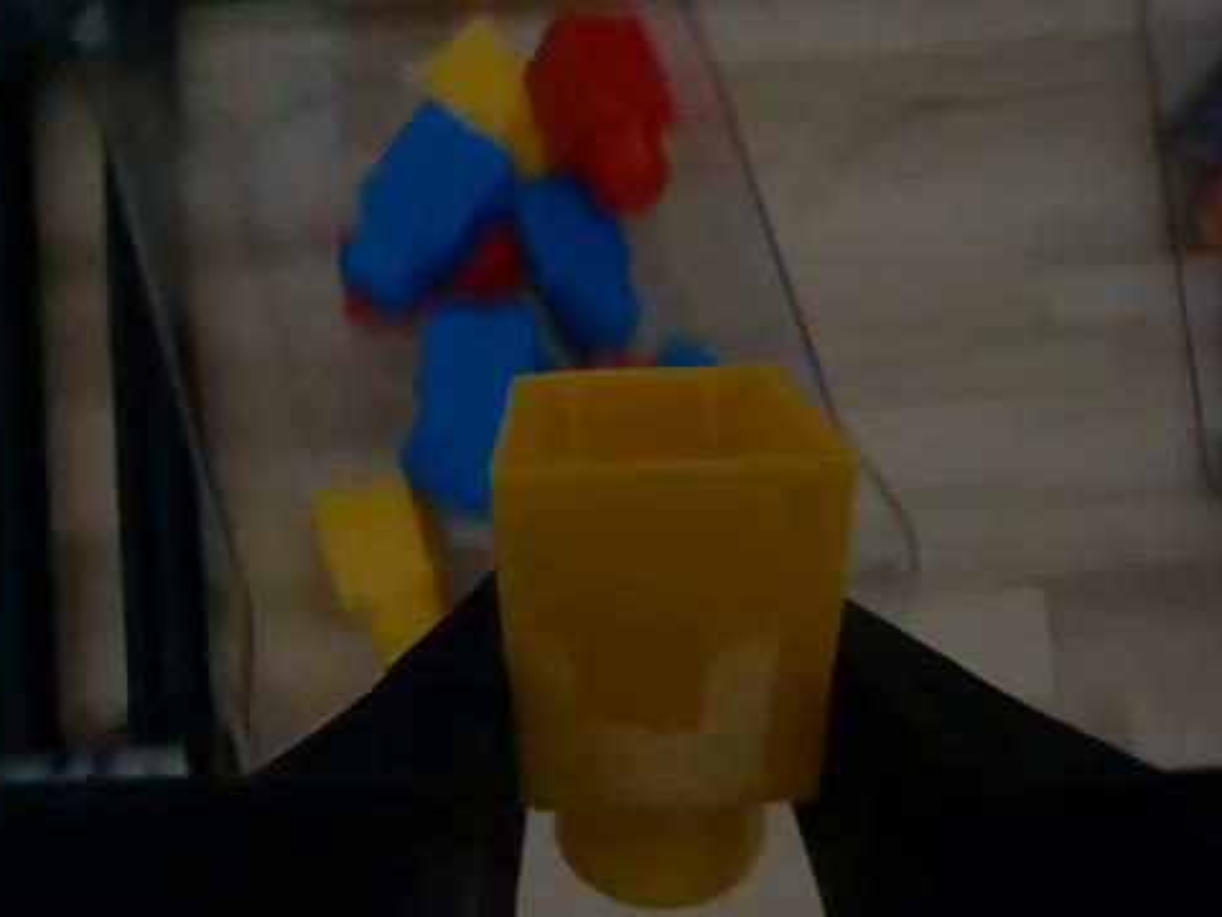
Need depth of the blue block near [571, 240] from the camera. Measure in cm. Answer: around 27.4 centimetres
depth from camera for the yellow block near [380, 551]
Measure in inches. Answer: around 10.8 inches
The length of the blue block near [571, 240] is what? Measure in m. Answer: around 0.060 metres
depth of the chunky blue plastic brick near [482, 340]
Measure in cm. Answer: around 26.3 centimetres
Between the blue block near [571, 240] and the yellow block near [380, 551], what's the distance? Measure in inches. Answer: around 4.8 inches
